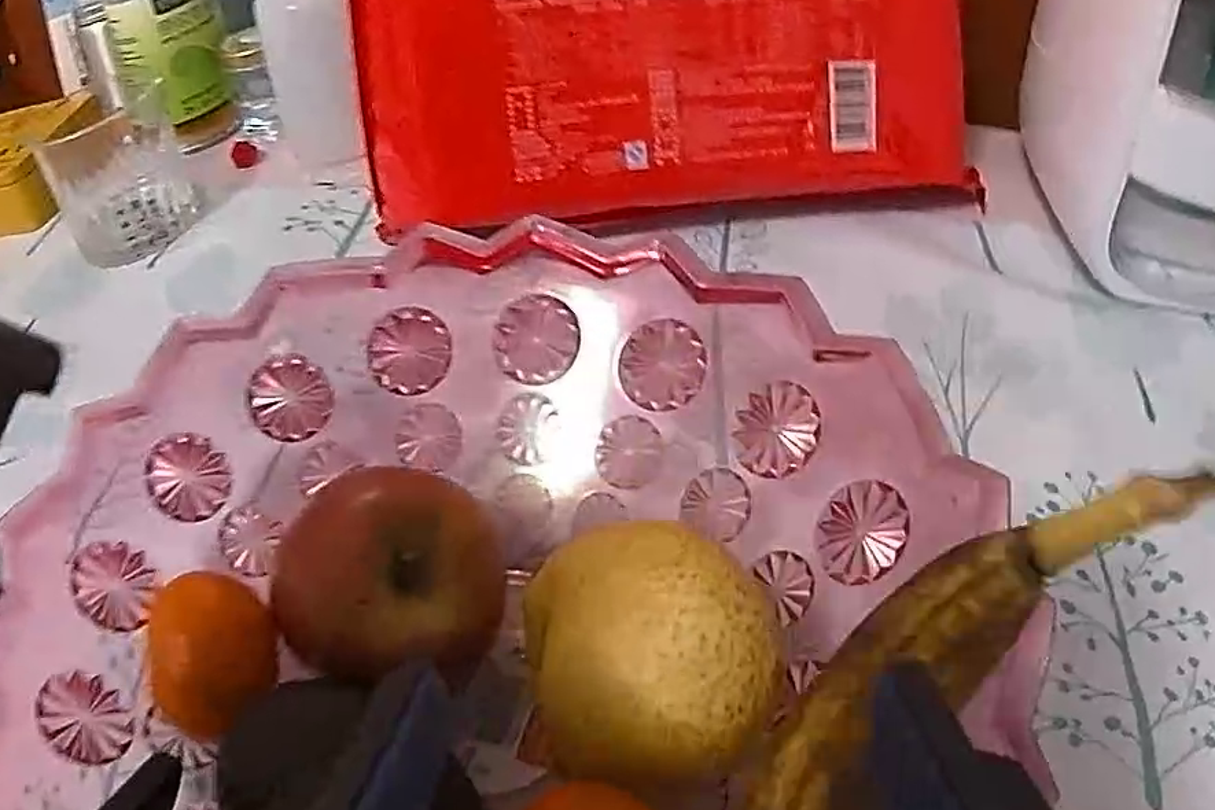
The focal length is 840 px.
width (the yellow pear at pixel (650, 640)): 58 millimeters.
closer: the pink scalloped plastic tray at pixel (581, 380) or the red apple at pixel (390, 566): The red apple.
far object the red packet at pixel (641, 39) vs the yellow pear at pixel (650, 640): The red packet.
